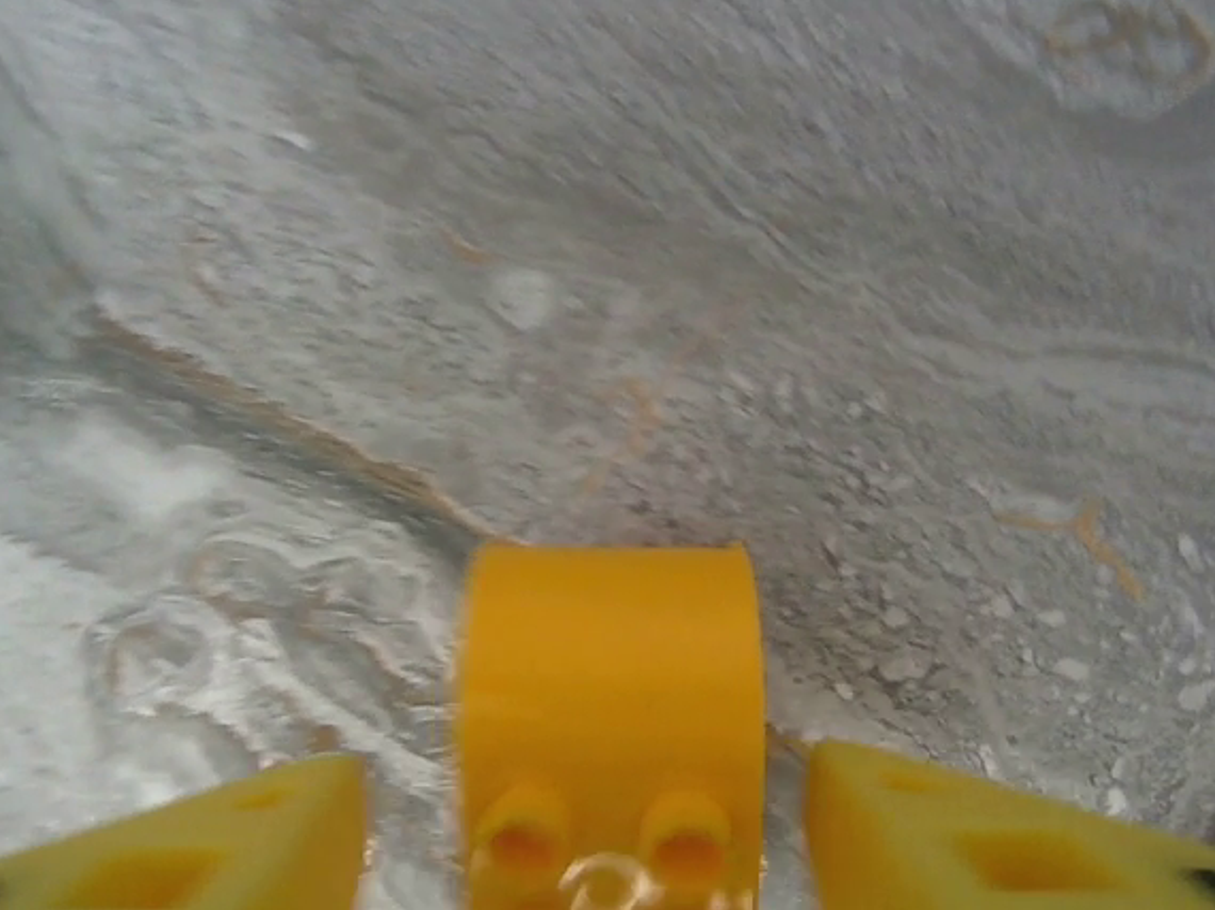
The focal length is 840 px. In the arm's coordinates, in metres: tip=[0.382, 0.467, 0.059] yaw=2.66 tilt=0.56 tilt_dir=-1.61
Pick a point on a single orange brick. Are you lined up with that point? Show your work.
Single orange brick: pixel (610, 727)
Where the gripper would land: (583, 787)
Gap right in the image ≈ 0.006 m
Gap up in the image ≈ 0.009 m
Image right, in the arm's axes = (cos(yaw), sin(yaw)) = (cos(2.66), sin(2.66)) = (-0.886, 0.463)
Image up, in the arm's axes = (-sin(yaw), cos(yaw)) = (-0.463, -0.886)
Move = gap right × image right + gap up × image up = 0.006 × (-0.886, 0.463) + 0.009 × (-0.463, -0.886) = (-0.009, -0.005) m
Goal = tip + move = (0.382, 0.467) + (-0.009, -0.005) = (0.373, 0.462) m
Distance to move = √((-0.009)² + (-0.005)²) = 0.010 m
Lined up (within 0.02 m)? 0.010 < 0.02, so yes
